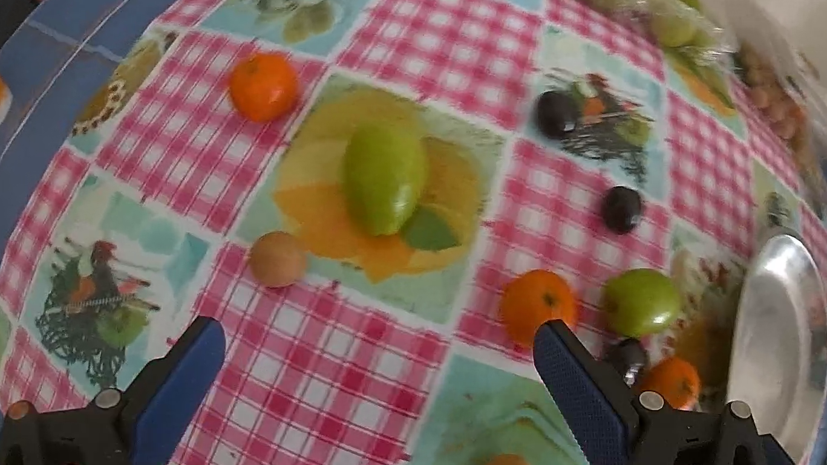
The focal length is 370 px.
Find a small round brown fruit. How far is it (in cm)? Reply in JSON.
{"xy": [277, 258], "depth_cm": 15.9}
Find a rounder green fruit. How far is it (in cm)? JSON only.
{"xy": [385, 159], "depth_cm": 16.5}
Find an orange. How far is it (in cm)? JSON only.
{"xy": [264, 86], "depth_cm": 18.3}
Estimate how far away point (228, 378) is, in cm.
15.7
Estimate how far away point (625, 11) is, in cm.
24.7
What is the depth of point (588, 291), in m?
0.178
